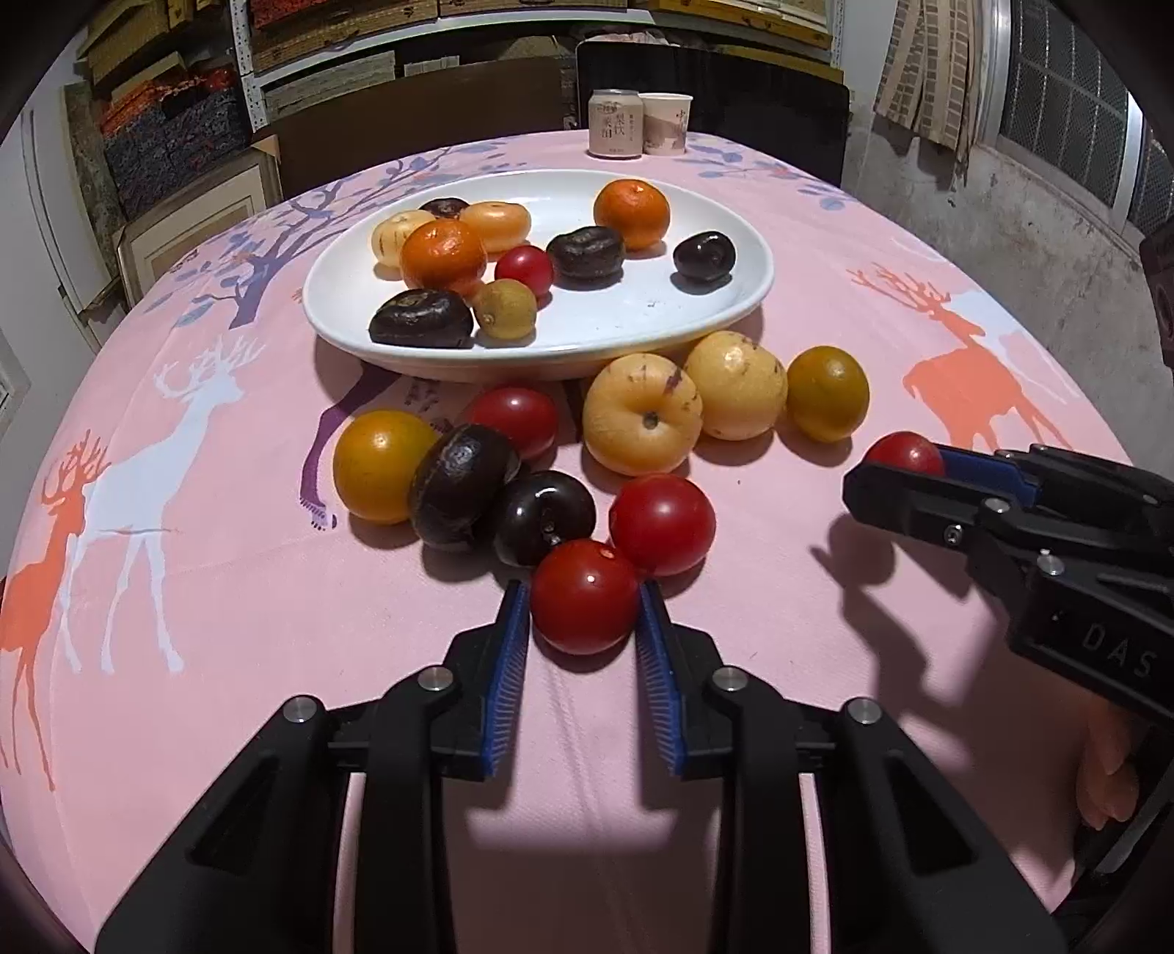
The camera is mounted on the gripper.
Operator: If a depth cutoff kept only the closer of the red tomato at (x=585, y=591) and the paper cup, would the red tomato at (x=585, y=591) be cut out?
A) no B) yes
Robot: A)
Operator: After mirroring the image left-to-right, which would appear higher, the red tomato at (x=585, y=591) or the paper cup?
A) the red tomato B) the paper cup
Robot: B)
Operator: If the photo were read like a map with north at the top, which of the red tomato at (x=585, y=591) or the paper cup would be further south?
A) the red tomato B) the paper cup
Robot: A)
